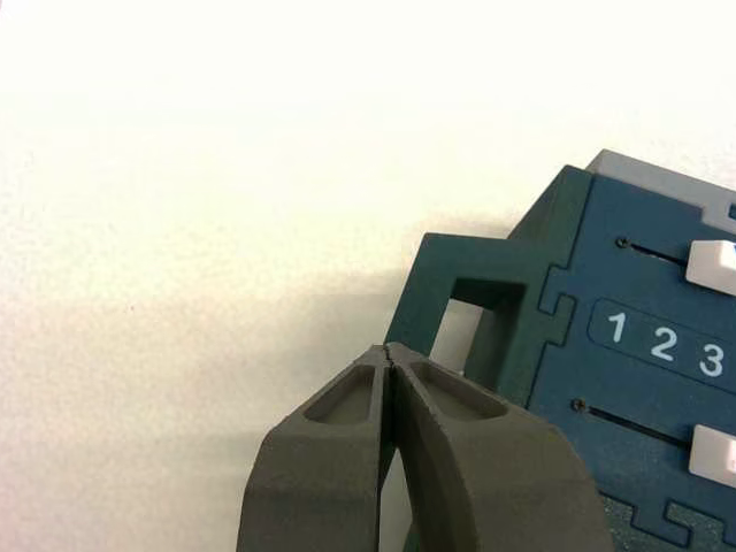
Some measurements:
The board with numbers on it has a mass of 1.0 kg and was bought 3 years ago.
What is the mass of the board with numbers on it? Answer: The board's mass is given as 1.0 kg.
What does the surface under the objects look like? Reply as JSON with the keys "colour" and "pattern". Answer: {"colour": "off-white", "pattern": "plain"}
Find the depth of the point at column 27, row 431. Tell me briefly. Answer: Maybe 23.0cm.
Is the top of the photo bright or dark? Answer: It is very bright, with the surface there looking washed out to nearly white.
How far into the scene is the point at column 68, row 373, counting from the camera? Tell me briefly. Answer: Depth: 23.7cm.
Which is closer to where the photo was taken from, the dark-teal end handle at column 467, row 289 or the point at column 123, row 422? Reply in plain English. Answer: The dark-teal end handle at column 467, row 289, by the look of it.
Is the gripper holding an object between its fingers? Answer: No, the fingertips are together and nothing can be seen held between them.
